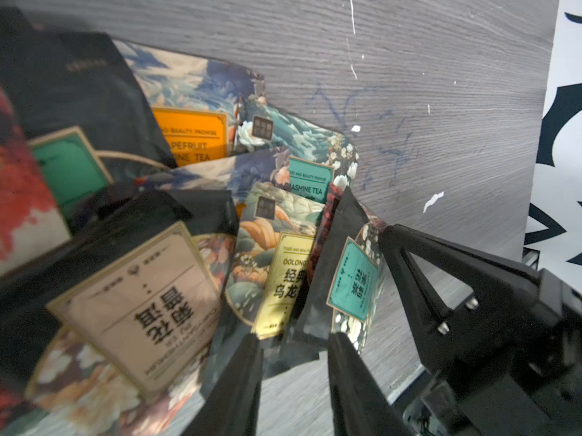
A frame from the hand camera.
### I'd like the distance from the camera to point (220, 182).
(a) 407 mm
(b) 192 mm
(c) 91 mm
(c) 91 mm

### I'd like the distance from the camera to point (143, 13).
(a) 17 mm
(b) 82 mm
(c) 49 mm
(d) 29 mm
(b) 82 mm

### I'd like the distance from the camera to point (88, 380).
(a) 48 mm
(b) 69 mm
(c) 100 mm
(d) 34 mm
(b) 69 mm

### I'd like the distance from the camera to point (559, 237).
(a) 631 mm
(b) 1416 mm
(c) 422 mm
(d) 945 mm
(c) 422 mm

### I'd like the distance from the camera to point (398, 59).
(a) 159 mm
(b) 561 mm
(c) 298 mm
(a) 159 mm

